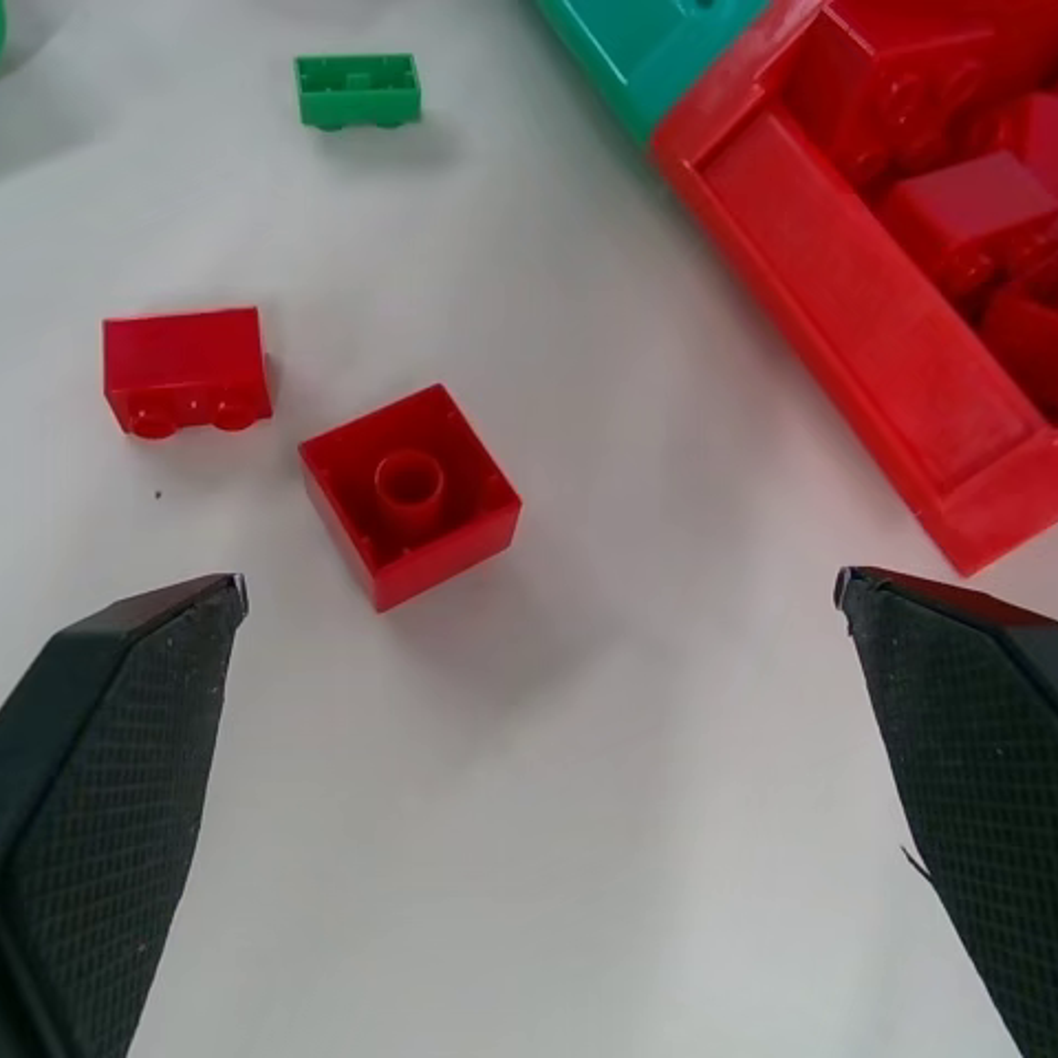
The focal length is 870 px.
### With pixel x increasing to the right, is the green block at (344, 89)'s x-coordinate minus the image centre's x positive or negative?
negative

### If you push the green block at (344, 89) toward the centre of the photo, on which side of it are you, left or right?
left

